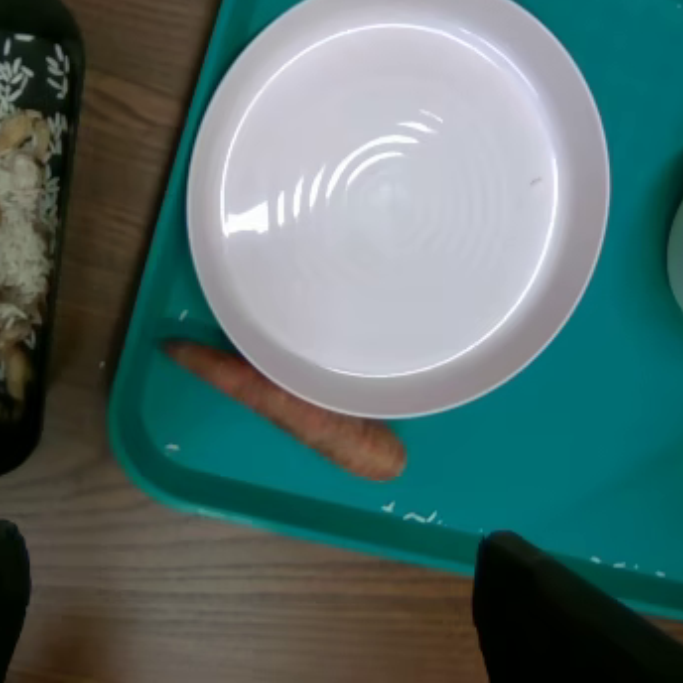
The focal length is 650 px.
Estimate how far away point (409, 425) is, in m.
0.316
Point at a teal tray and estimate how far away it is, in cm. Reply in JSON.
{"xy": [598, 457], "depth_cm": 33.5}
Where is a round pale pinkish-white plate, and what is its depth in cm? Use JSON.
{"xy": [400, 193], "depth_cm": 28.9}
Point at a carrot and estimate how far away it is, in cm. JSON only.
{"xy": [356, 441], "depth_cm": 28.9}
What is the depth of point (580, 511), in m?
0.340
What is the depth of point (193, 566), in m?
0.319
